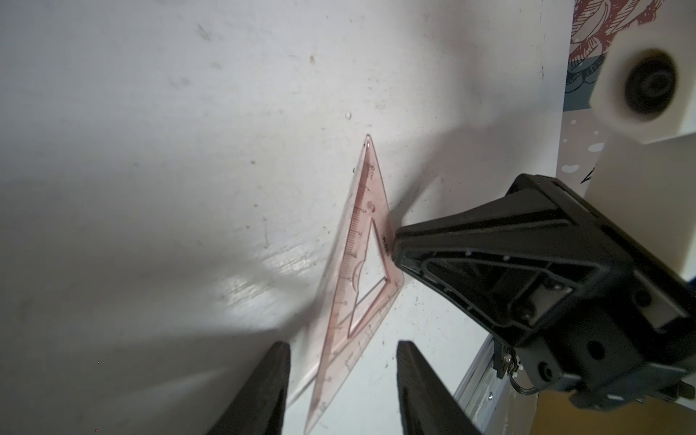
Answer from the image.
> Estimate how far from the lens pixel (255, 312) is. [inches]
3.5in
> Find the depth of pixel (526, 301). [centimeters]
11.8cm
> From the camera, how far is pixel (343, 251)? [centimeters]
11.5cm
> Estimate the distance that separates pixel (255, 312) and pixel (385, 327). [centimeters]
8.7cm
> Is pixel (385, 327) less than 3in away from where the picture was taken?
No
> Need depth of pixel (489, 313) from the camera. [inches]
4.8in
